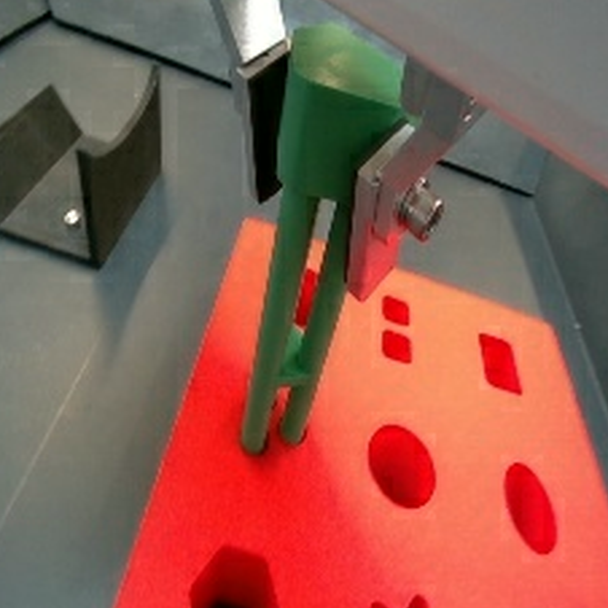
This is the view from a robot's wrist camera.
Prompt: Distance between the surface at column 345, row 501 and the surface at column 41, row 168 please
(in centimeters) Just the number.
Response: 32

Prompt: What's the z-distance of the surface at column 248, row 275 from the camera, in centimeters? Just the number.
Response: 27

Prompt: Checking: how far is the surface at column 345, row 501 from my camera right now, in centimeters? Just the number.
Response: 20

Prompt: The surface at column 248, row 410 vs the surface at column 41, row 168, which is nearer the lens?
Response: surface at column 248, row 410

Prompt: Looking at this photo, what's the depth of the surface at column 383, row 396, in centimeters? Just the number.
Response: 24

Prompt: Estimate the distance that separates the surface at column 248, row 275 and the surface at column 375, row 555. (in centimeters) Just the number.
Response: 14

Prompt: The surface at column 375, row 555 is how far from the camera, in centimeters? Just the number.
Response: 18

